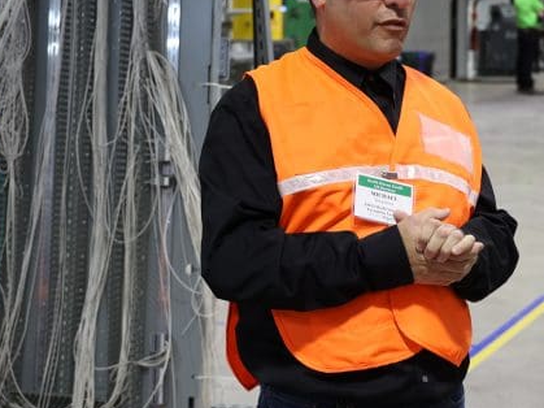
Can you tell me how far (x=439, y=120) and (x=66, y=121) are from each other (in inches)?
79.3

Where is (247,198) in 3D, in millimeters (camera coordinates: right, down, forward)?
(-40, -10, 2082)

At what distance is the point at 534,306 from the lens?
668cm

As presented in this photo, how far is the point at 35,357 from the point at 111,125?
775mm

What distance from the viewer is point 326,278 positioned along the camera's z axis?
198cm

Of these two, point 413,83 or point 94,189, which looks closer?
point 413,83

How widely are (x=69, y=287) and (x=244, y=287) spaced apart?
2090 mm

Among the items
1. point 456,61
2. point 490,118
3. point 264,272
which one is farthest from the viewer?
point 456,61

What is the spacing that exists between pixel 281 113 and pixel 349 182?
0.53 ft

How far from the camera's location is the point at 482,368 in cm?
563

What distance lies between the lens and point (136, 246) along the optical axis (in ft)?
13.0

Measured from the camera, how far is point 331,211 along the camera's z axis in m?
2.08

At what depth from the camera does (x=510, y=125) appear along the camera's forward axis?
15.0m

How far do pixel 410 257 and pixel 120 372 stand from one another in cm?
211

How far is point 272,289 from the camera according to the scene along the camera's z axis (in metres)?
2.01

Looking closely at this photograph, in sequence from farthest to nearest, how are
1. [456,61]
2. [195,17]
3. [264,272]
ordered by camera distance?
[456,61], [195,17], [264,272]

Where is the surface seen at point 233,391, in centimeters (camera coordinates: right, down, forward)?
(-16, 78, 537)

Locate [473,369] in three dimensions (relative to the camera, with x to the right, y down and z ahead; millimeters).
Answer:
(883, 725, 5585)

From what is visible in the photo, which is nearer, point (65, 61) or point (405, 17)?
point (405, 17)

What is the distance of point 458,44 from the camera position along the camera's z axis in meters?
22.5

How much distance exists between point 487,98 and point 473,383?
1388cm

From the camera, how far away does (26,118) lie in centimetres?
402

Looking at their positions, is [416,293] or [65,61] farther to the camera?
[65,61]
